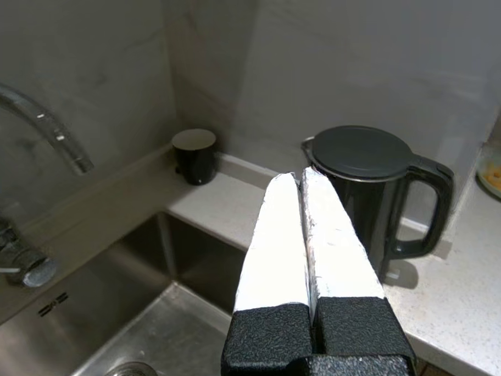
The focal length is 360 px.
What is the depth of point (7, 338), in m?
0.53
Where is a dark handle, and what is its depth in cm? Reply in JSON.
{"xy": [430, 172], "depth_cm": 42.3}
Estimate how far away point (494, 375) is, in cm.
46.0
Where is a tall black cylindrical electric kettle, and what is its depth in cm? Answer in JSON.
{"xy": [368, 164], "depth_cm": 43.0}
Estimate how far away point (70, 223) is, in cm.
65.9
